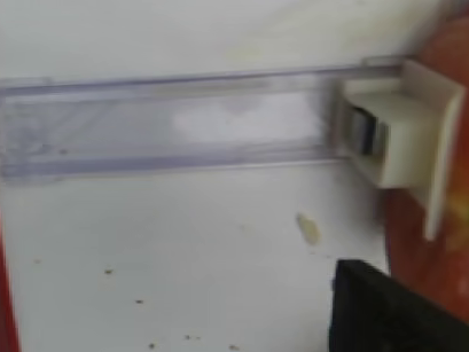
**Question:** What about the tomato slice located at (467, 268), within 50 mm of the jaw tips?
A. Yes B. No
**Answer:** B. No

